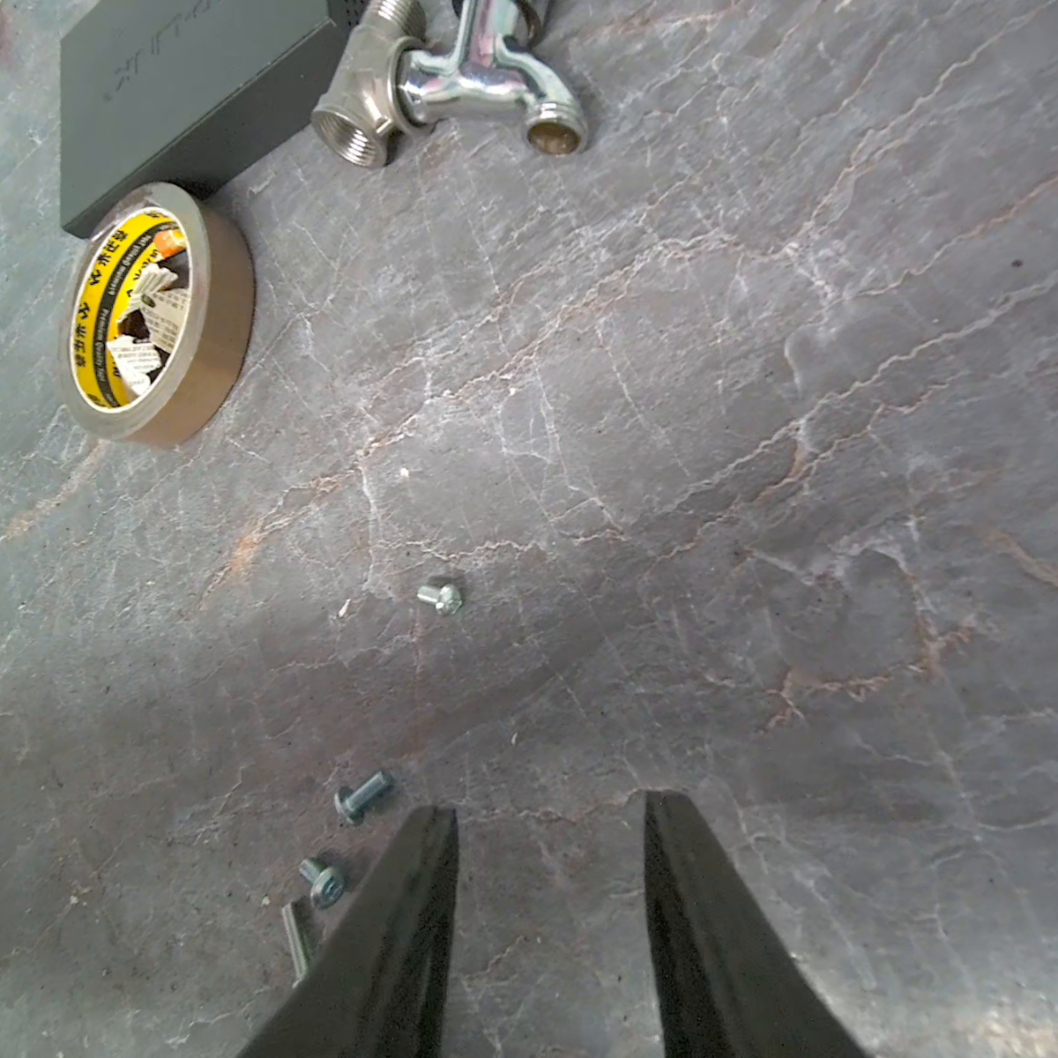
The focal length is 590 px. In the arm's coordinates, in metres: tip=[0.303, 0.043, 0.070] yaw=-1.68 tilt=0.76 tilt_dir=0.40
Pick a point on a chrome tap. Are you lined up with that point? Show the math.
Chrome tap: at (400, 85)
Spot straight below the gripper: (656, 767)
Error right in the picture ≈ -0.074 m
Error up in the picture ≈ 0.195 m
Picture right, in the arm's axes = (cos(yaw), sin(yaw)) = (cos(-1.68), sin(-1.68)) = (-0.109, -0.994)
Picture up, in the arm's axes = (-sin(yaw), cos(yaw)) = (0.994, -0.109)
Move = error right × picture right + error up × picture up = -0.074 × (-0.109, -0.994) + 0.195 × (0.994, -0.109) = (0.202, 0.052) m
Target = tip + move = (0.303, 0.043) + (0.202, 0.052) = (0.505, 0.095) m
Distance to move = √(0.202² + 0.052²) = 0.209 m
Lined up (within 0.02 m)? 0.209 ≥ 0.02, so no
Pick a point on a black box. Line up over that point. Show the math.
Black box: at (195, 82)
Spot straight below the gripper: (656, 767)
Error right in the picture ≈ -0.174 m
Error up in the picture ≈ 0.232 m
Picture right, in the arm's axes = (cos(yaw), sin(yaw)) = (cos(-1.68), sin(-1.68)) = (-0.109, -0.994)
Picture up, in the arm's axes = (-sin(yaw), cos(yaw)) = (0.994, -0.109)
Move = error right × picture right + error up × picture up = -0.174 × (-0.109, -0.994) + 0.232 × (0.994, -0.109) = (0.250, 0.148) m
Target = tip + move = (0.303, 0.043) + (0.250, 0.148) = (0.553, 0.191) m
Distance to move = √(0.250² + 0.148²) = 0.291 m
Lined up to begin with (within 0.02 m)? 0.291 ≥ 0.02, so no
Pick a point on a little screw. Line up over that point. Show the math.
Little screw: at (435, 592)
Spot straight below the gripper: (656, 767)
Error right in the picture ≈ -0.066 m
Error up in the picture ≈ 0.042 m
Picture right, in the arm's axes = (cos(yaw), sin(yaw)) = (cos(-1.68), sin(-1.68)) = (-0.109, -0.994)
Picture up, in the arm's axes = (-sin(yaw), cos(yaw)) = (0.994, -0.109)
Move = error right × picture right + error up × picture up = -0.066 × (-0.109, -0.994) + 0.042 × (0.994, -0.109) = (0.049, 0.061) m
Target = tip + move = (0.303, 0.043) + (0.049, 0.061) = (0.352, 0.104) m
Distance to move = √(0.049² + 0.061²) = 0.078 m
Lined up to begin with (within 0.02 m)? 0.078 ≥ 0.02, so no
